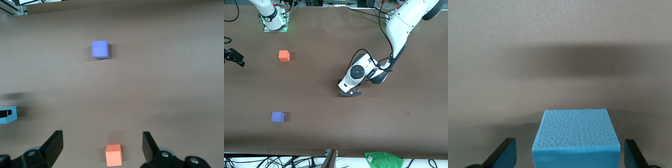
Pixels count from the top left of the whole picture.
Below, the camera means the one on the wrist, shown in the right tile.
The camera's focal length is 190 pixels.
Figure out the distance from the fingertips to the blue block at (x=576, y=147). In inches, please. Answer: roughly 1.6 inches
